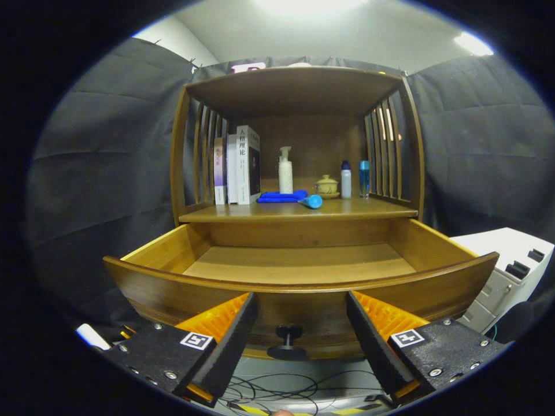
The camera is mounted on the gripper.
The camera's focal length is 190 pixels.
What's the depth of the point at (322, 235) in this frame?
18.1 in.

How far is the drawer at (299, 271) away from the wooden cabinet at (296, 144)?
20.6 in.

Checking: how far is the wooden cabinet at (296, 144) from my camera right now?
26.2 in.

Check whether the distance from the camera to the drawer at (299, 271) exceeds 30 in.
No.

